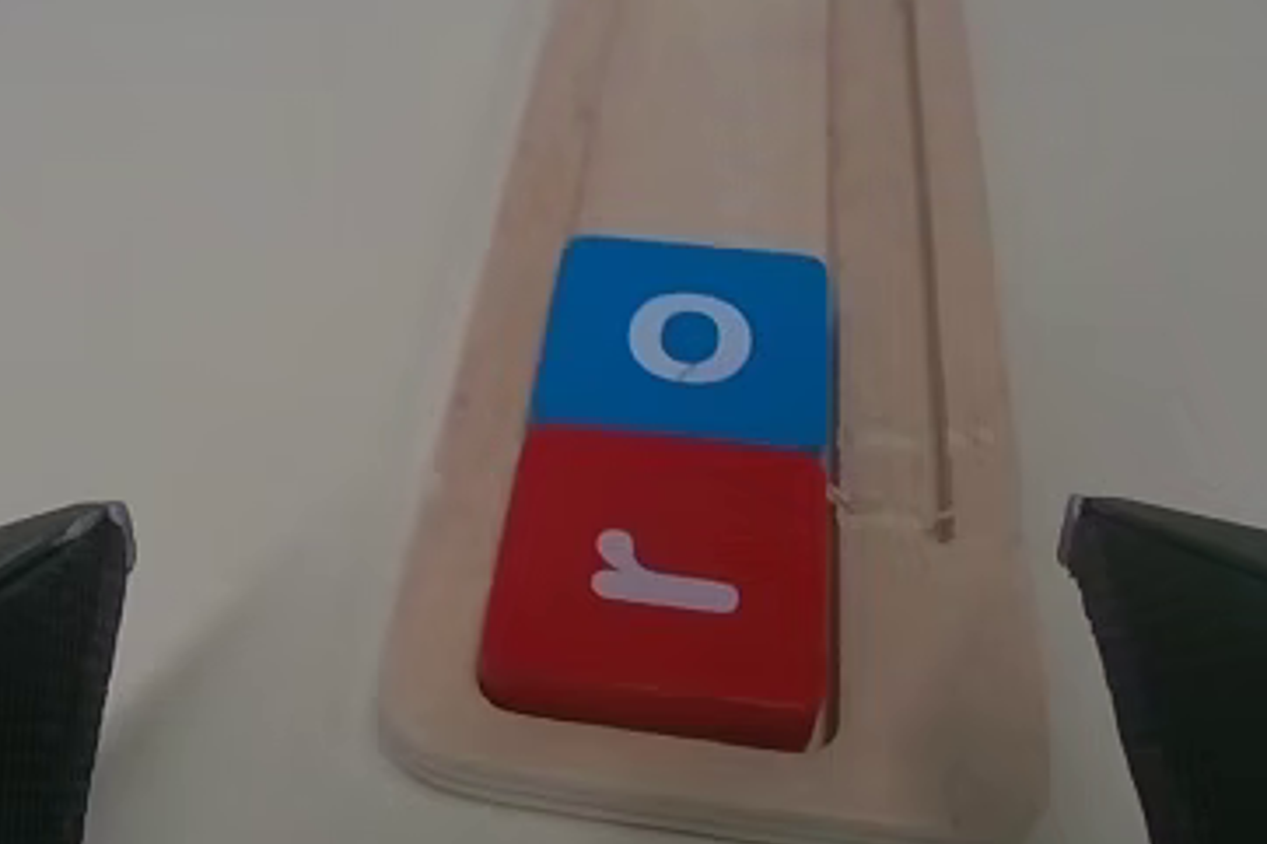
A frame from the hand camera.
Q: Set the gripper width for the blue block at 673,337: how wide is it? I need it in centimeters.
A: It measures about 3.1 cm.
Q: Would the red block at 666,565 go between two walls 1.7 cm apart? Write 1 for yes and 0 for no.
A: 0
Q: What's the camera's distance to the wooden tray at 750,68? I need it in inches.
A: Roughly 8.0 in.
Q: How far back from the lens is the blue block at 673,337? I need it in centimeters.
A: The camera is 15.5 cm from the blue block at 673,337.
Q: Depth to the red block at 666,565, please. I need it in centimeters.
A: Approximately 13.3 cm.
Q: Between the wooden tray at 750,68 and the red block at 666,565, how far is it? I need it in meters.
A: I'd say 0.099 m.
